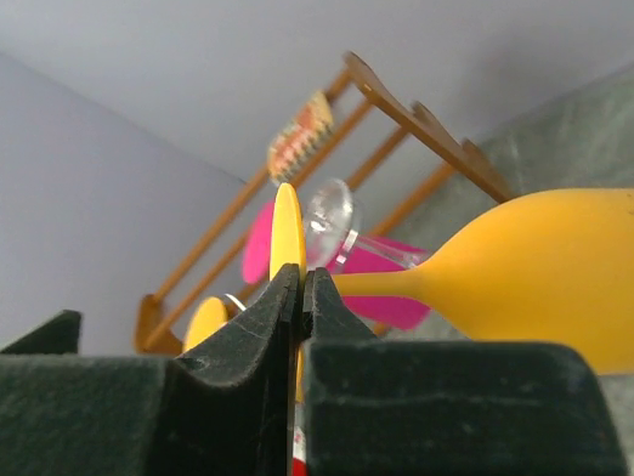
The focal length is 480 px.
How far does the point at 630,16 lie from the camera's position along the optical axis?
55.0 centimetres

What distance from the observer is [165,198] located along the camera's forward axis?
3.102 ft

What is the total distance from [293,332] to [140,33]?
771 mm

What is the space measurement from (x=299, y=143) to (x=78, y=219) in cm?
49.7

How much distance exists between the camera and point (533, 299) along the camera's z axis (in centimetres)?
15.4

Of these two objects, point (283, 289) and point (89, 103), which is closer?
point (283, 289)

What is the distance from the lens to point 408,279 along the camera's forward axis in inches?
6.80

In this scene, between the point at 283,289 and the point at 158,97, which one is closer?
the point at 283,289

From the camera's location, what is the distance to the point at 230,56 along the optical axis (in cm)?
74.3

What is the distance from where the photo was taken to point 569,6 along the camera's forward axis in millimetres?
556

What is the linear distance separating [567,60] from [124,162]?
0.766 meters

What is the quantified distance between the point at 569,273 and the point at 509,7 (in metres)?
0.540

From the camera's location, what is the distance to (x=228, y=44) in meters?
0.723

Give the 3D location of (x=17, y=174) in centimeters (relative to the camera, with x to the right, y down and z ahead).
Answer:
(-49.8, -10.6, 79.3)

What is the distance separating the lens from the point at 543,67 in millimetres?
641

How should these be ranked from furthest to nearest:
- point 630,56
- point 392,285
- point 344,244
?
1. point 630,56
2. point 344,244
3. point 392,285

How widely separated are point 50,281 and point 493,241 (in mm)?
800

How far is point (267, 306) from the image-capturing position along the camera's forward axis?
108mm

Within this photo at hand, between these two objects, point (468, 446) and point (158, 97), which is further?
point (158, 97)

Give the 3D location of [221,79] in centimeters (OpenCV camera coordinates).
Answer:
(-16.0, -26.6, 79.2)

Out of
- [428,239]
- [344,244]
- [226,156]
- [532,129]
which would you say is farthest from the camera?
[226,156]

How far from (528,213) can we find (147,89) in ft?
2.696

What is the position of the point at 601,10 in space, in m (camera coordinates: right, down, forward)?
(0.343, -0.274, 0.552)
